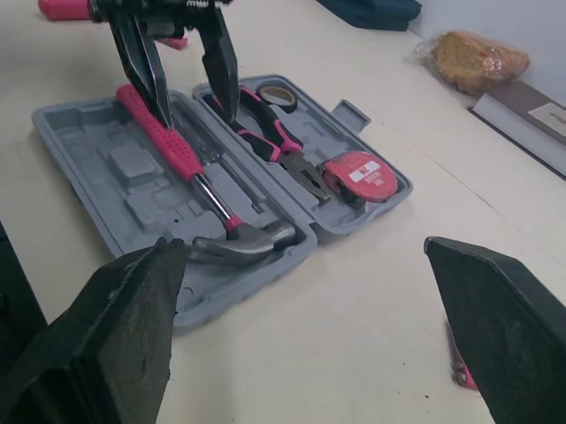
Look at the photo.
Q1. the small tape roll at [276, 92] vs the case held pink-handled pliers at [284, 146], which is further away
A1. small tape roll

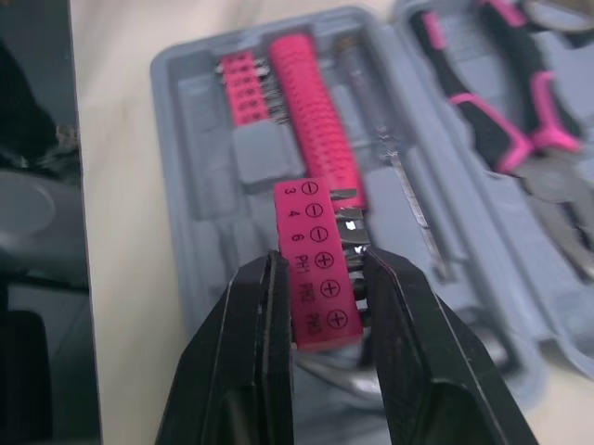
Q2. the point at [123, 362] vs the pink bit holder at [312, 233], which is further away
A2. point at [123, 362]

